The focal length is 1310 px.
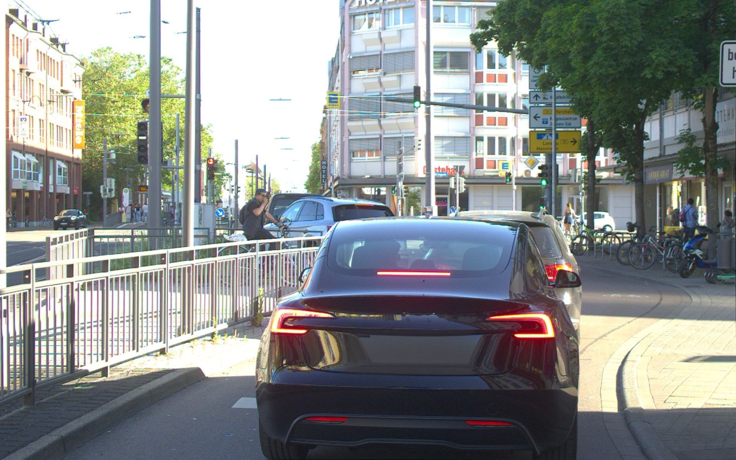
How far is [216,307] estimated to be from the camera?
13.0 meters

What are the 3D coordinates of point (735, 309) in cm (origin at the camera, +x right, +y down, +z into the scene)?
(544, 123, 1936)

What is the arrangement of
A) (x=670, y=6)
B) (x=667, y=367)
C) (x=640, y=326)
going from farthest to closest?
(x=670, y=6) > (x=640, y=326) > (x=667, y=367)

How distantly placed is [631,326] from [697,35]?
1587 centimetres

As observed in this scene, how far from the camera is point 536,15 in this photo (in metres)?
36.7

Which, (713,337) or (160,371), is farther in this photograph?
(713,337)

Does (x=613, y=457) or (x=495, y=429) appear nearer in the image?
(x=495, y=429)

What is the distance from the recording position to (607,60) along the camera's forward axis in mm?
27873

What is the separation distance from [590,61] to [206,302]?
59.1 ft

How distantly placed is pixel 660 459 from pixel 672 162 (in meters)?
38.3

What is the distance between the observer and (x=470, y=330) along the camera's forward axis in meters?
6.85

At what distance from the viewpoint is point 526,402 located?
6870 millimetres

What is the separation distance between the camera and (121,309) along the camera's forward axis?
1040 cm

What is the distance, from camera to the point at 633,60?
27.9m

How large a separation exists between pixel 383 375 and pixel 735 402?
4449 mm

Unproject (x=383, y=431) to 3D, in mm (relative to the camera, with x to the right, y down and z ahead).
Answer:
(92, 1063, 6824)

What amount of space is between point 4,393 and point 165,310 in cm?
335

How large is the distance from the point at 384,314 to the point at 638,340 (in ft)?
28.4

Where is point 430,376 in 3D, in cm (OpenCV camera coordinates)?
(34, 78, 681)

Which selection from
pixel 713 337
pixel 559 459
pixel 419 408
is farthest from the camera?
pixel 713 337

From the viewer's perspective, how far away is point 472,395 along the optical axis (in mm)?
6775

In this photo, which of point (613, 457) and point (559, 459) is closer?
point (559, 459)

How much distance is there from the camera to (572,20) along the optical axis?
1189 inches
